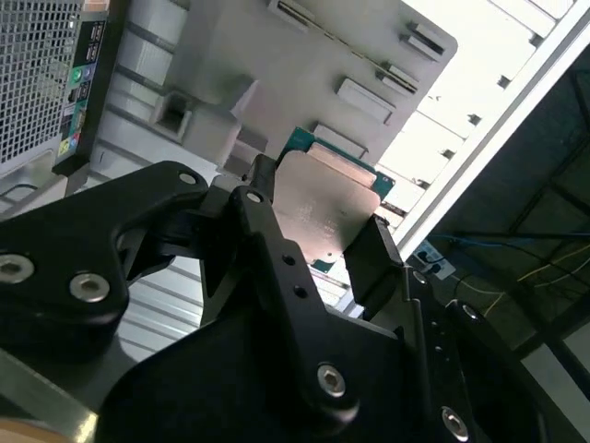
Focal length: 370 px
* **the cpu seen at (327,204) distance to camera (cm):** 14.4
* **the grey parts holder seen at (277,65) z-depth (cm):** 32.8
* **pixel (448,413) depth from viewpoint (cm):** 6.8
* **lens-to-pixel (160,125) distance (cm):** 32.0
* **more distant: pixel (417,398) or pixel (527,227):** pixel (527,227)
